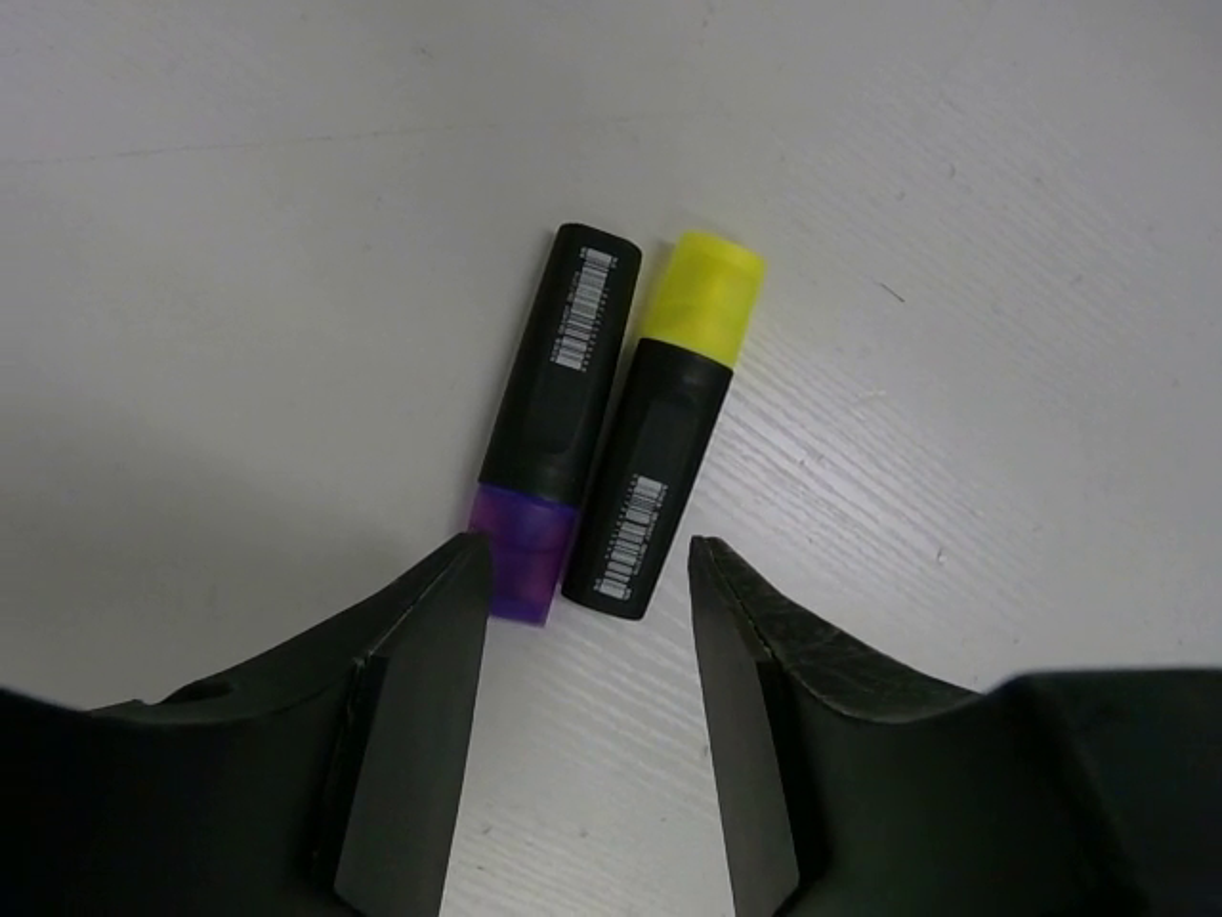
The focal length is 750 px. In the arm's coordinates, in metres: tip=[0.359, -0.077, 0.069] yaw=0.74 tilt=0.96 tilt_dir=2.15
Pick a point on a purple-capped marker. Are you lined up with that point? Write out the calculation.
Purple-capped marker: pixel (554, 405)
Where the gripper would land if lowered straight down: (556, 540)
Error right in the picture ≈ -0.001 m
Error up in the picture ≈ 0.035 m
Picture right, in the arm's axes = (cos(yaw), sin(yaw)) = (cos(0.74), sin(0.74)) = (0.738, 0.674)
Picture up, in the arm's axes = (-sin(yaw), cos(yaw)) = (-0.674, 0.738)
Move = error right × picture right + error up × picture up = -0.001 × (0.738, 0.674) + 0.035 × (-0.674, 0.738) = (-0.024, 0.025) m
Target = tip + move = (0.359, -0.077) + (-0.024, 0.025) = (0.335, -0.052) m
Length of the move = √((-0.024)² + 0.025²) = 0.035 m
Lined up (within 0.02 m)? 0.035 ≥ 0.02, so no
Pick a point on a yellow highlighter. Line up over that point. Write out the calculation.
Yellow highlighter: pixel (697, 316)
Where the gripper would land if lowered straight down: (556, 540)
Error right in the picture ≈ 0.038 m
Error up in the picture ≈ 0.059 m
Picture right, in the arm's axes = (cos(yaw), sin(yaw)) = (cos(0.74), sin(0.74)) = (0.738, 0.674)
Picture up, in the arm's axes = (-sin(yaw), cos(yaw)) = (-0.674, 0.738)
Move = error right × picture right + error up × picture up = 0.038 × (0.738, 0.674) + 0.059 × (-0.674, 0.738) = (-0.012, 0.069) m
Target = tip + move = (0.359, -0.077) + (-0.012, 0.069) = (0.347, -0.008) m
Length of the move = √((-0.012)² + 0.069²) = 0.070 m
Lined up before moving (within 0.02 m)? 0.070 ≥ 0.02, so no
